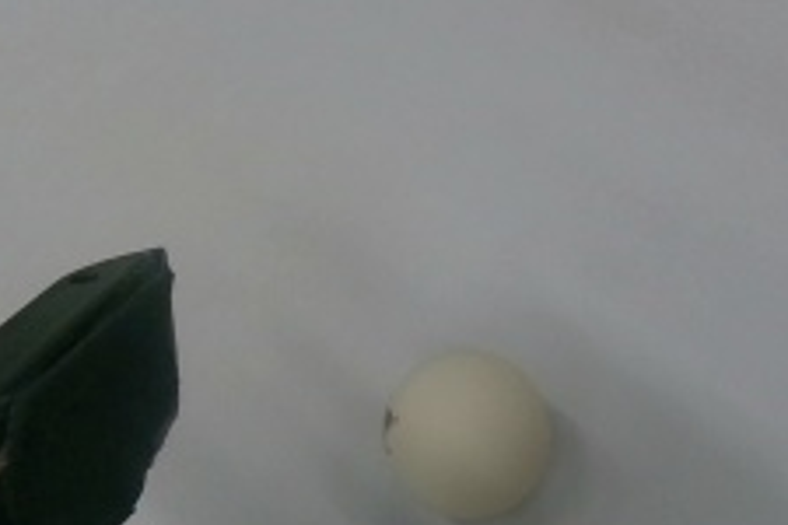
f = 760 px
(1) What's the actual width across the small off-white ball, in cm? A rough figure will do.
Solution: 4
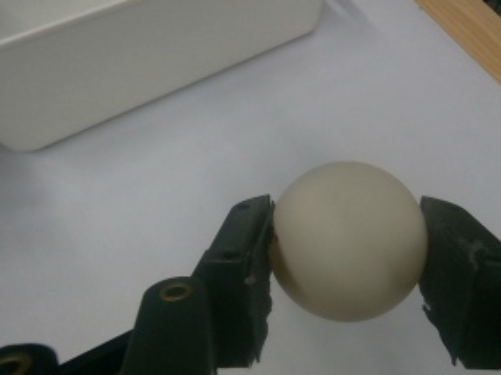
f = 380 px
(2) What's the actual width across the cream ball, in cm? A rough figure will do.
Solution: 4
